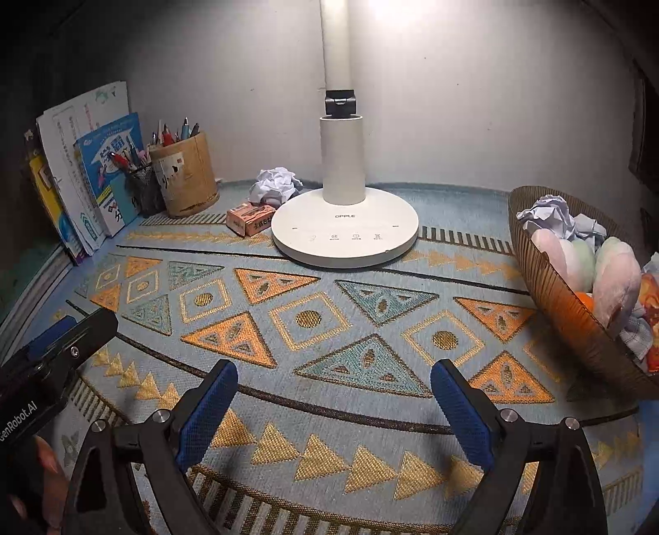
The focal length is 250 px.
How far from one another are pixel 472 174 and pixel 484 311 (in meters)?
0.208

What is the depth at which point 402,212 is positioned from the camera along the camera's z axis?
0.258 meters

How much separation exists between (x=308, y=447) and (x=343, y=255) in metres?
0.147

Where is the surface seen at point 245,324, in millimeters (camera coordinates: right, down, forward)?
(-66, 25, 185)

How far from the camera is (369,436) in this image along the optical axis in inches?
4.86

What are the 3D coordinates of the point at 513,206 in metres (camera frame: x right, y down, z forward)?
(0.162, -0.076, 0.175)

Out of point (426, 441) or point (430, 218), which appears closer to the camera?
point (426, 441)

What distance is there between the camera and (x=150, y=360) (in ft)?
0.526

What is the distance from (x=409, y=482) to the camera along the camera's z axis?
101mm

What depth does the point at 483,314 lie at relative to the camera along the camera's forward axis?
17.7 cm

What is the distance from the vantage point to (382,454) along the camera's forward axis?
4.52 inches

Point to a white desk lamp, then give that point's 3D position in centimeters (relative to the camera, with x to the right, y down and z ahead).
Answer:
(344, 231), at (1.1, -5.8, 23.7)

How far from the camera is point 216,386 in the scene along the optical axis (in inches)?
3.47

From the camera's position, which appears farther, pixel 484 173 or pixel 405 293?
pixel 484 173

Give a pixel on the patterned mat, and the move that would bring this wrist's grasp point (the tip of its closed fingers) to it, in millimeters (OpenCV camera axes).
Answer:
(309, 316), offset (-18, -18, 59)

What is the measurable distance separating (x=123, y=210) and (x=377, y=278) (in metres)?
0.482

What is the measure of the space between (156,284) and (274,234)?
142 mm

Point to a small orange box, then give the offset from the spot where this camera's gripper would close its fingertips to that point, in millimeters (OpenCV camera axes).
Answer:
(249,218), offset (-93, -118, 134)

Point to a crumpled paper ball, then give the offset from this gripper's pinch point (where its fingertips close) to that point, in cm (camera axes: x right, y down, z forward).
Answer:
(274, 182), offset (-7.2, -17.0, 15.5)

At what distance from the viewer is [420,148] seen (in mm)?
276

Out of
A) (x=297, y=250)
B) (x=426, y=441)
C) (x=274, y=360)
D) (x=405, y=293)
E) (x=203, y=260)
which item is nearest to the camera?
(x=426, y=441)

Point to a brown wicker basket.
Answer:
[576,316]
